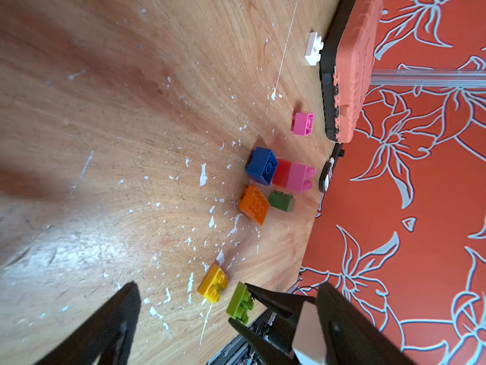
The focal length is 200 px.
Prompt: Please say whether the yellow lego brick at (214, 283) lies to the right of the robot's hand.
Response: no

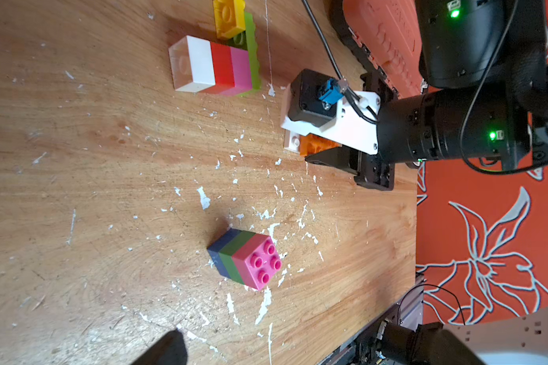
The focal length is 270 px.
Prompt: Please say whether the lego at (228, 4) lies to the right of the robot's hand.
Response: no

